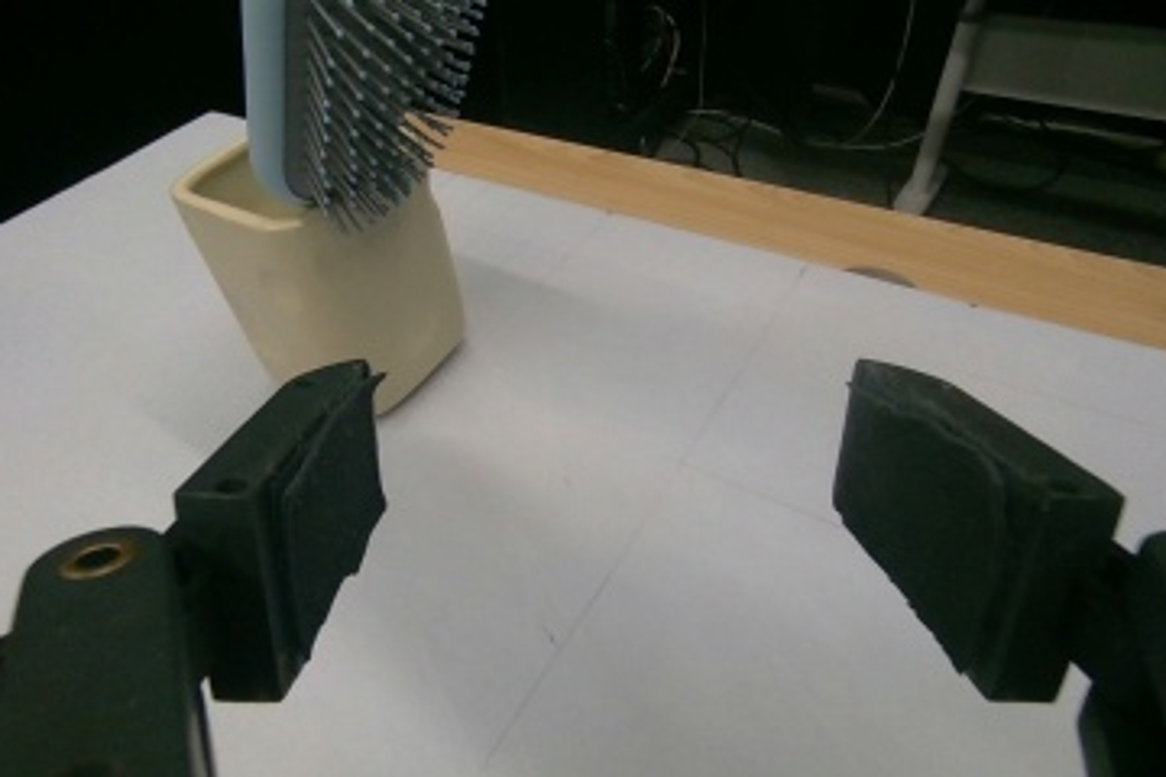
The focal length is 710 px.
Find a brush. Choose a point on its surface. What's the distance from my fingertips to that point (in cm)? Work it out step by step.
Where the fingertips would meet: at (608, 429), depth ≈ 11.2 cm
Brush: at (354, 63), depth ≈ 19.1 cm
Ahead = object depth - fingertip depth = 19.1 - 11.2 = 7.9 cm
Right of the fingertips ≈ -6.3 cm
Down from the fingertips ≈ -9.5 cm
Total distance = sqrt(ahead^2 + right^2 + down^2) = sqrt(7.9^2 + (-6.3)^2 + (-9.5)^2) = 13.9 cm
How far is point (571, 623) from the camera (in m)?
0.243
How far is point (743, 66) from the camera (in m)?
1.804
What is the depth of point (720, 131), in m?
1.873
